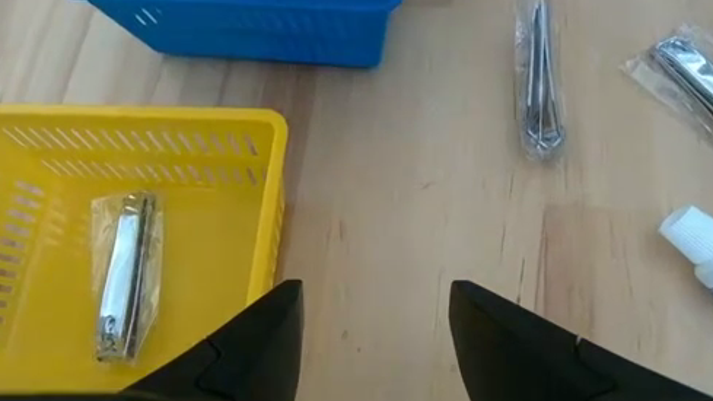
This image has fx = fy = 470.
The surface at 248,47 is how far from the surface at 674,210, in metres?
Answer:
approximately 0.206 m
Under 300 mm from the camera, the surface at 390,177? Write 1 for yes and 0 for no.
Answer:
1
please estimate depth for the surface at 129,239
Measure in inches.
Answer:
approximately 8.3 in
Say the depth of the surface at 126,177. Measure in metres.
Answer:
approximately 0.221 m
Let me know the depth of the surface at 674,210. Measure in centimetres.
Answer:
approximately 20.2 cm
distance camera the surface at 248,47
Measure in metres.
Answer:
approximately 0.234 m
